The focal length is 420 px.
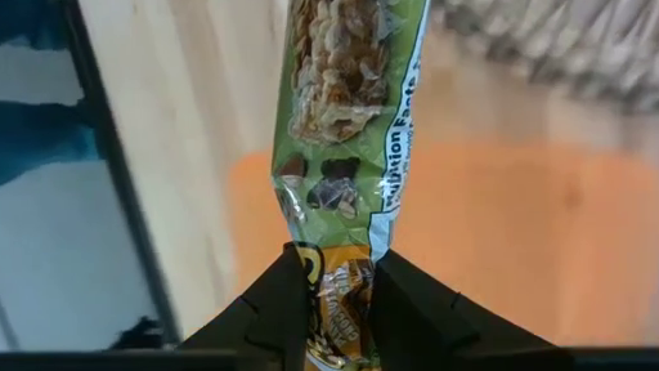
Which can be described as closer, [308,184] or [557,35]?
[308,184]

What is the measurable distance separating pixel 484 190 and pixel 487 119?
40 mm

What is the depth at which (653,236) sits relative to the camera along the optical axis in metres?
0.226

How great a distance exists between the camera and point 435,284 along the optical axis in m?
0.082

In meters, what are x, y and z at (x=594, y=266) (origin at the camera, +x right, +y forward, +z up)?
(0.146, 0.238, -0.045)

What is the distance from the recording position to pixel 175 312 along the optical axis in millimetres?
331

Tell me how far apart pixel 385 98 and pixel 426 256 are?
19.6cm

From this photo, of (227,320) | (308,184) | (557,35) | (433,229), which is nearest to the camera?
(227,320)

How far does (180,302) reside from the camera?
327 mm

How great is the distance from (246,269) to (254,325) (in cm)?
24.5

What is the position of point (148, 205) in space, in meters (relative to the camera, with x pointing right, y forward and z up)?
(-0.136, 0.307, -0.015)

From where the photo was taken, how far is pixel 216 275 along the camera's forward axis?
0.309 meters

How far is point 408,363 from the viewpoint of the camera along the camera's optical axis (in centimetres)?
7.6

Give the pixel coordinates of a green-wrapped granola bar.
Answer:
[346, 117]

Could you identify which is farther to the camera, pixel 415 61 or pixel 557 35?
pixel 557 35

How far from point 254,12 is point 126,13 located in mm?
92

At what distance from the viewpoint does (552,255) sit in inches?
9.51

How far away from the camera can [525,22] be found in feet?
0.691
